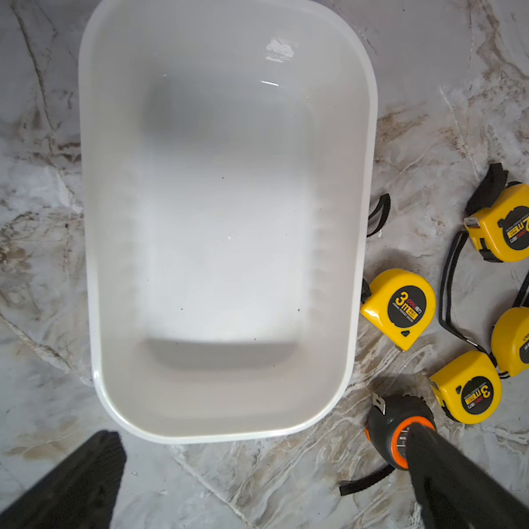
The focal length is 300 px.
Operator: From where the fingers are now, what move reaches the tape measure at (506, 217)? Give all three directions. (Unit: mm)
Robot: 206 mm to the right, 16 mm up, 184 mm forward
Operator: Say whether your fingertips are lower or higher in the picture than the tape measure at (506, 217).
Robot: lower
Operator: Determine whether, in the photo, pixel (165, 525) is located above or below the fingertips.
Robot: below
